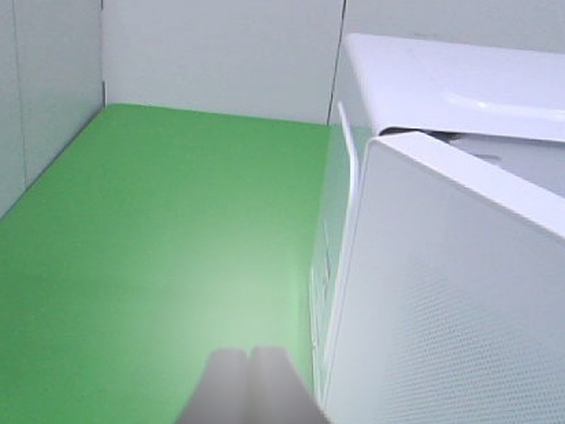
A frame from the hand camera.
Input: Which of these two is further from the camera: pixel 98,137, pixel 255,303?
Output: pixel 98,137
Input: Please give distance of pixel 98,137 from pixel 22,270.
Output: 401mm
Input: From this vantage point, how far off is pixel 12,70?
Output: 710mm
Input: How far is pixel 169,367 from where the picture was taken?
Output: 561mm
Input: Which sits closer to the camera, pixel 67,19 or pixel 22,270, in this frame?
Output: pixel 22,270
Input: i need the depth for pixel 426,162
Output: 293mm
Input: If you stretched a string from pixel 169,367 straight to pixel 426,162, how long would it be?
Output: 346mm
